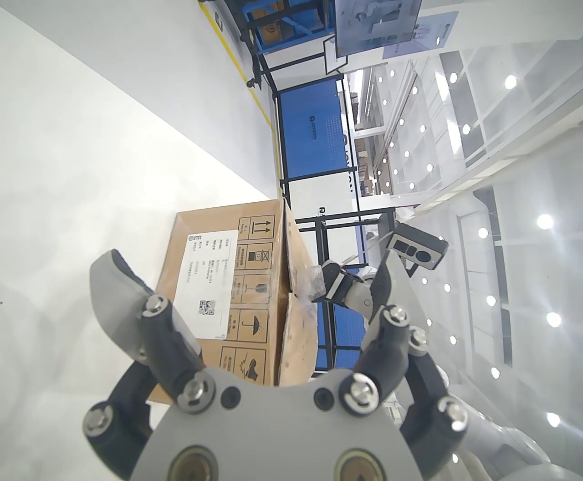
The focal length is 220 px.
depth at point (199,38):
1.50 m.
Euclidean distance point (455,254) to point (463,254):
0.18 m.
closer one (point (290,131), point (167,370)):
Point (167,370).
